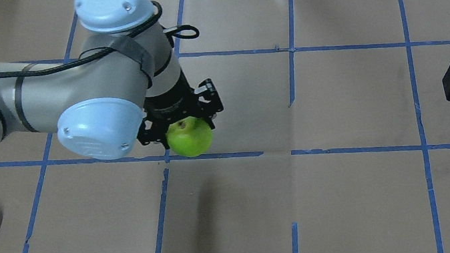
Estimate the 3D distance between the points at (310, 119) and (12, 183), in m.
0.586
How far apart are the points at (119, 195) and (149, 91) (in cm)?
32.6
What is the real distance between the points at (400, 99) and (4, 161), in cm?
78.2
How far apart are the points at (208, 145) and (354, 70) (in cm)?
33.3
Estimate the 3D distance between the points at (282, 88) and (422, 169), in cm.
31.4
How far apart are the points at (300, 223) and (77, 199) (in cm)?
41.8
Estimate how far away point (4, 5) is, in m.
1.088
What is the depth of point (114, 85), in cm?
48.9
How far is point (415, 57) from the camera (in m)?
0.953
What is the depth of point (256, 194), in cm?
85.5
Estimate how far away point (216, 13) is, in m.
1.038
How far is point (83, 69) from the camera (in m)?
0.476
